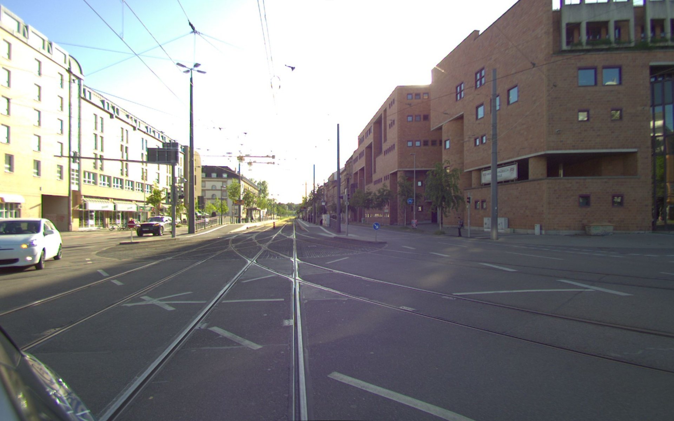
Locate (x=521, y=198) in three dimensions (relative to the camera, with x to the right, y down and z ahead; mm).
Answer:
(16648, -952, 30741)

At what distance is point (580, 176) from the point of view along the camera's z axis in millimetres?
27548

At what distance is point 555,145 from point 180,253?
2865cm

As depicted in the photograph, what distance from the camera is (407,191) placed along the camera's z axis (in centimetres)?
4248

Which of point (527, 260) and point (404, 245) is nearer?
point (527, 260)

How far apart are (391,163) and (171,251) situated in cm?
4735

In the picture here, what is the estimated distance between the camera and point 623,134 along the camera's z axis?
27204 millimetres

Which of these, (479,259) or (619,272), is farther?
(479,259)

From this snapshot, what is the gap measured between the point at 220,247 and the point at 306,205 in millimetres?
57197

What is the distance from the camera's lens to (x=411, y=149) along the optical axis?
5380 cm

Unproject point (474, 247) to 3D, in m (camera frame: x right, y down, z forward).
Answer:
(6.18, 1.61, 15.13)

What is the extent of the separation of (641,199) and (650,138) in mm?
4632

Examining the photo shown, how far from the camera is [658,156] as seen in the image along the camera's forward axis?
89.1 ft

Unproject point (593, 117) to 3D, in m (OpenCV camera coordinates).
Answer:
(20.61, -7.03, 27.57)

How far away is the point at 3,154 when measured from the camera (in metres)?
34.7

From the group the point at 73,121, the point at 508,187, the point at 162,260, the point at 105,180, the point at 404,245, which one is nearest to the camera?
the point at 162,260

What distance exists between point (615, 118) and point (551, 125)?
4657mm

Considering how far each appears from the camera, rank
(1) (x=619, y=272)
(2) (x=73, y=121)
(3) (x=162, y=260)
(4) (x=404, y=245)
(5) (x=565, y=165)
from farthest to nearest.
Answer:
1. (2) (x=73, y=121)
2. (5) (x=565, y=165)
3. (4) (x=404, y=245)
4. (3) (x=162, y=260)
5. (1) (x=619, y=272)

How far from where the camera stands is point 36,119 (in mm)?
39190

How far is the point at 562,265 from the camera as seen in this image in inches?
367

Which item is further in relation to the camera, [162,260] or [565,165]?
[565,165]

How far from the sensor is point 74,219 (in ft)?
153

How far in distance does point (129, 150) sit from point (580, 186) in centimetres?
6435
